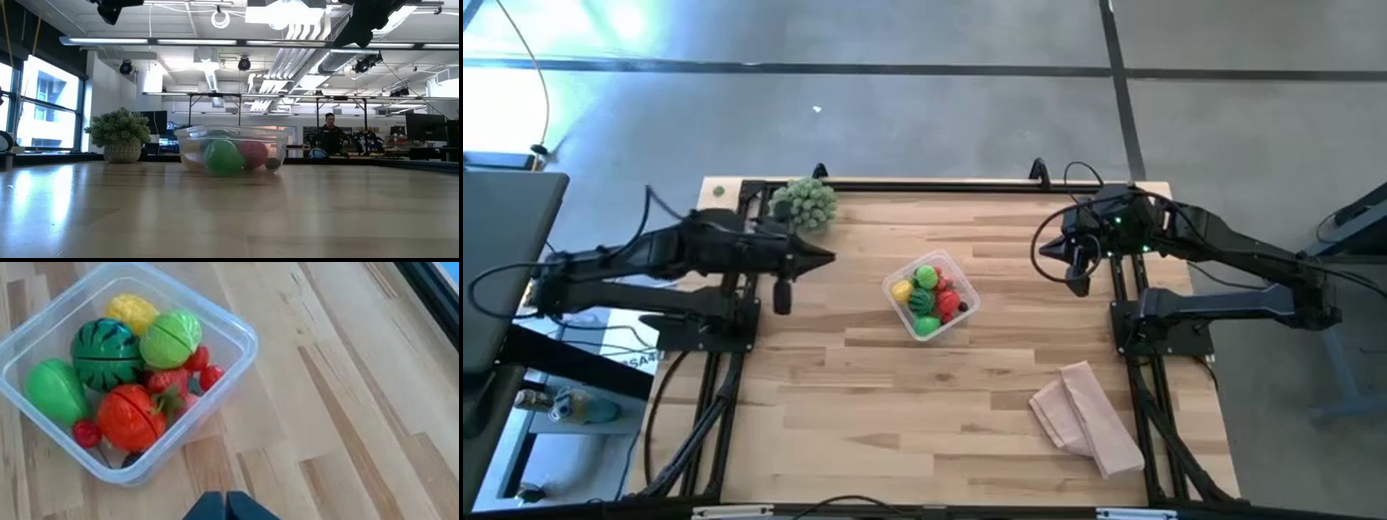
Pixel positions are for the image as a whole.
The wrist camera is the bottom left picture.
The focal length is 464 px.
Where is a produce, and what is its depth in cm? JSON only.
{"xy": [127, 375], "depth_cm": 37.1}
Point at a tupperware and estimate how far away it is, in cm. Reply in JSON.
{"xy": [14, 345], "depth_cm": 39.6}
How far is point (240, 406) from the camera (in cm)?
41.0
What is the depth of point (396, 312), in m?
0.45
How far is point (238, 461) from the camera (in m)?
0.39
